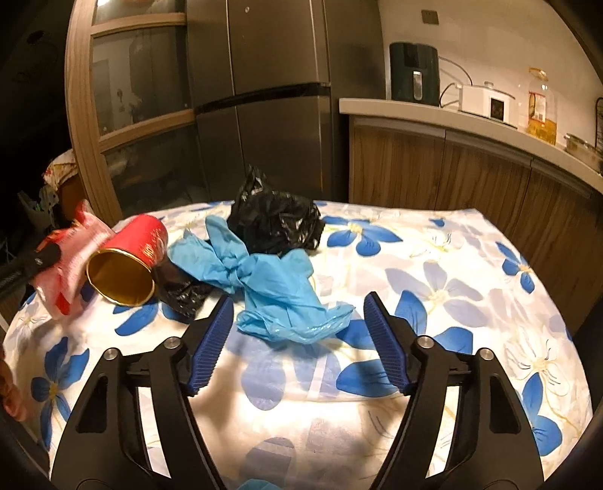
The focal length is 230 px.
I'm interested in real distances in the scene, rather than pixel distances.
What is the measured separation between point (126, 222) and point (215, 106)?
26.19 inches

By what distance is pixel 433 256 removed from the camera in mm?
221

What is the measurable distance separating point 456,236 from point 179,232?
377mm

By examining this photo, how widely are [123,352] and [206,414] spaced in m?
0.09

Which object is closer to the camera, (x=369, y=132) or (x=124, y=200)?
(x=369, y=132)

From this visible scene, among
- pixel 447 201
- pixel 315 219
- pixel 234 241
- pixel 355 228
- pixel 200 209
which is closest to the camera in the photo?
pixel 234 241

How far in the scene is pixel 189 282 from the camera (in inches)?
6.60

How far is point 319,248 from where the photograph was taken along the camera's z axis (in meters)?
0.23

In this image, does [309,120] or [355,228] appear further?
[309,120]

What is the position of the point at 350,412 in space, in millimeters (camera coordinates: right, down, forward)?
(28, 94, 97)

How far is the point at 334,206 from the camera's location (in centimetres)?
35.1

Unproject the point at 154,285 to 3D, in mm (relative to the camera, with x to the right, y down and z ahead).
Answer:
(-122, 38, 163)

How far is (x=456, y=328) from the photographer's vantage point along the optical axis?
13.3cm

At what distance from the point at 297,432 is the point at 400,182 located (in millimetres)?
728

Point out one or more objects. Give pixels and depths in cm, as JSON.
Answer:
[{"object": "crumpled black bag", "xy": [275, 222], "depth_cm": 19.1}, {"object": "smaller dark scrap", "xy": [181, 290], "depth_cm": 16.1}, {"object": "bunched blue gloves", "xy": [271, 279], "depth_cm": 14.3}, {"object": "floral tablecloth", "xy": [470, 271], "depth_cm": 19.7}]

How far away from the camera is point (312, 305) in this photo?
0.14 metres

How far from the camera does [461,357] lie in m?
0.07

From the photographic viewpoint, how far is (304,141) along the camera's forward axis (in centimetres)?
65.6
